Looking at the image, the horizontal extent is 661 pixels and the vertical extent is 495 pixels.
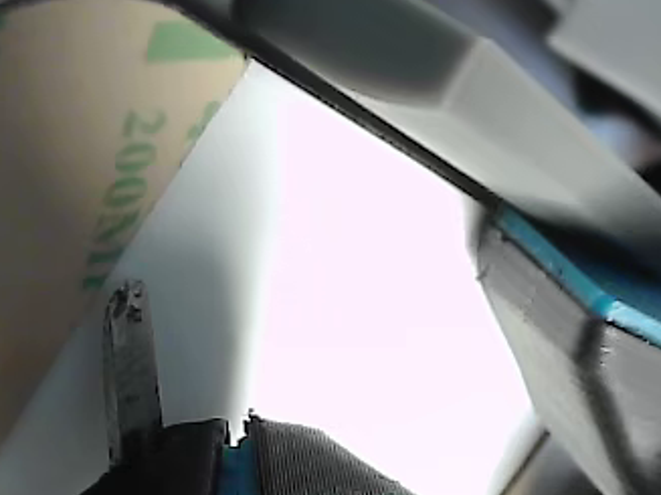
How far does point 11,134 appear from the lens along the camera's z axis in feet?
0.30

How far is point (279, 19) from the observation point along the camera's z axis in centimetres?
10.9

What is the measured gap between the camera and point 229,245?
117 millimetres

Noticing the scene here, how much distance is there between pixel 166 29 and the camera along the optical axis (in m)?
0.10

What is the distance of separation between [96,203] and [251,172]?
0.054ft

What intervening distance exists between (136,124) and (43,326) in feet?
0.06

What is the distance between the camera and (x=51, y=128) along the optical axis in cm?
9.4

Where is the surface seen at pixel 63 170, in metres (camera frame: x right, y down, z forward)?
(-0.019, -0.005, 0.097)

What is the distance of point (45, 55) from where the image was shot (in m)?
0.09

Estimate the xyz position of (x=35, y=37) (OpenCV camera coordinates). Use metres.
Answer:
(-0.019, -0.013, 0.088)

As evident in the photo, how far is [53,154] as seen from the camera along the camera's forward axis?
0.10 metres

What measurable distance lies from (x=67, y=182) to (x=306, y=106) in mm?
24

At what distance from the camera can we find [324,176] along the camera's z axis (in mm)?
121

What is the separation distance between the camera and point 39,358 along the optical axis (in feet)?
0.35

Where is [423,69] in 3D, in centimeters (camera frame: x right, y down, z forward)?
(0.7, -1.3, 10.1)
